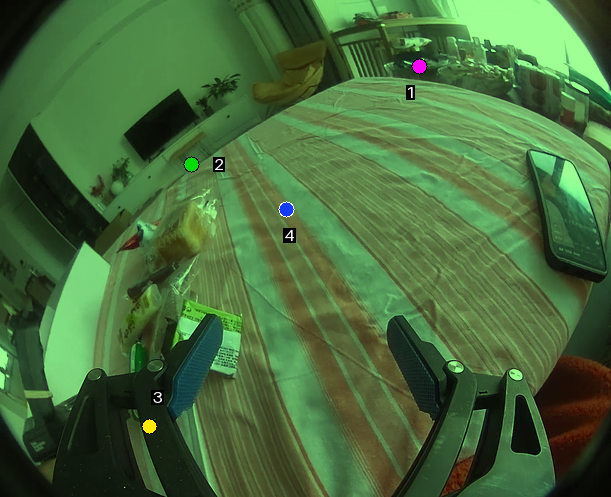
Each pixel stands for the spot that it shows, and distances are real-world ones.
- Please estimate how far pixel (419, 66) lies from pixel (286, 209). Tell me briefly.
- About 28.8 inches.
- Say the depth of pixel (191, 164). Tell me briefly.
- Pixel (191, 164) sits about 93.4 inches away.
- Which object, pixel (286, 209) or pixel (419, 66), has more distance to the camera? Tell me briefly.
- Pixel (419, 66), it's more distant.
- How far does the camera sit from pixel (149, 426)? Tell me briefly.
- I'd estimate 1.6 inches.
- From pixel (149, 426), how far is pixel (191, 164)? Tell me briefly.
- My estimate is 112.0 inches.
